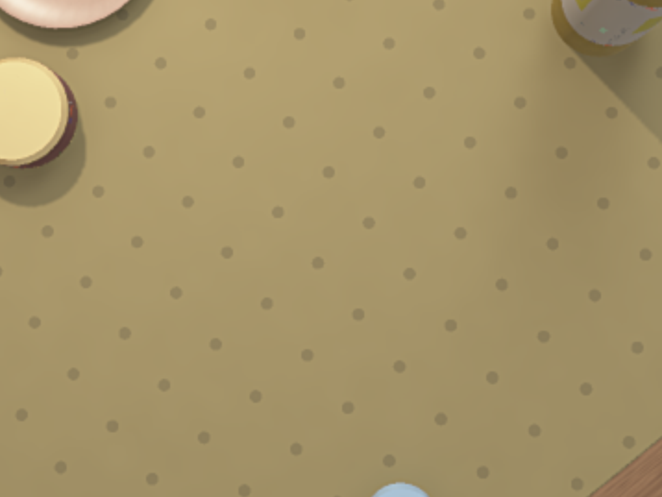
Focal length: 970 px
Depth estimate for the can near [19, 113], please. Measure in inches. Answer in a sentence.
The distance from the camera to the can near [19, 113] is 29.4 inches.

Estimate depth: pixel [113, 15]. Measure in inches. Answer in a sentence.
Measured from the camera, pixel [113, 15] is 30.7 inches away.

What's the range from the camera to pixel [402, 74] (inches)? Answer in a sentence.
The estimated depth of pixel [402, 74] from the camera is 30.5 inches.

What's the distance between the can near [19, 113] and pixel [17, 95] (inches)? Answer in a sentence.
The distance from the can near [19, 113] to pixel [17, 95] is 0.6 inches.

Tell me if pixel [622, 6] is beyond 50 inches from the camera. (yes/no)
no

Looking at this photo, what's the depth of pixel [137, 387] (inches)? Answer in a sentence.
The camera is separated from pixel [137, 387] by 30.5 inches.

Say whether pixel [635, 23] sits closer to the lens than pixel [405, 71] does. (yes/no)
yes

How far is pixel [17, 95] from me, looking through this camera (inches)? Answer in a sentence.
The distance between the camera and pixel [17, 95] comes out to 29.4 inches.

